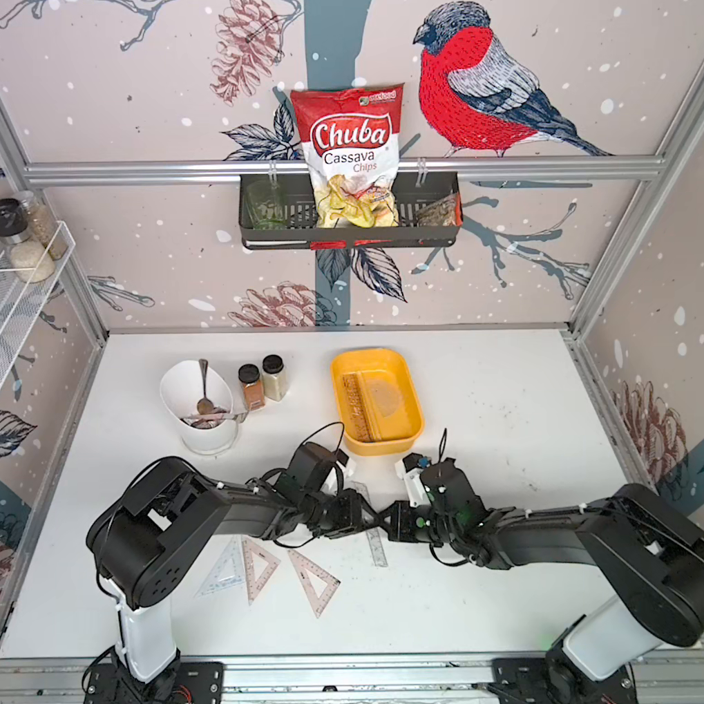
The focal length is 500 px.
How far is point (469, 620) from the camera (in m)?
0.82
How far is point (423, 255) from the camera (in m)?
1.16
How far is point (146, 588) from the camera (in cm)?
46.9
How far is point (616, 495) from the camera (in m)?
0.53
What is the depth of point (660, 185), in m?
0.95
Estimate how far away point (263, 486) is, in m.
0.73
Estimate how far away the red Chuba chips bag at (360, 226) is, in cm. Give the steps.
Opposite edges: (320, 229), (399, 222)
True size ≈ 14.3 cm
Apparent size = √((399 − 320)² + (229 − 222)²) = 79 px
Depth = focal length × true size ÷ apparent size = 500 × 14.3 ÷ 79 = 90.5 cm
